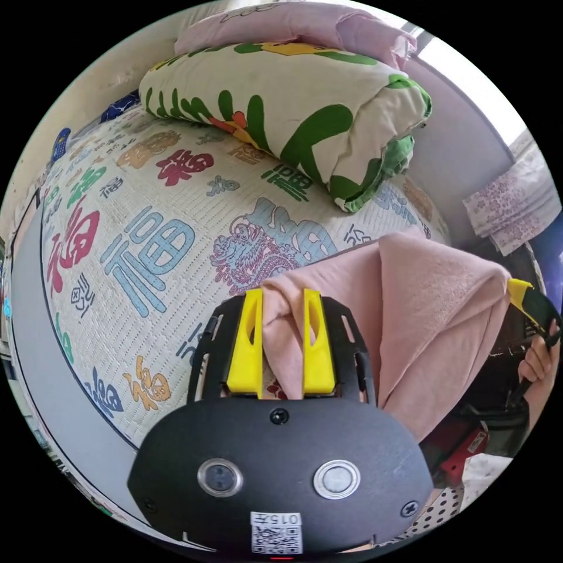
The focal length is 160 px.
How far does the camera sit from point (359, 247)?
280mm
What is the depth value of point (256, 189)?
293mm
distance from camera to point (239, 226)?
260mm
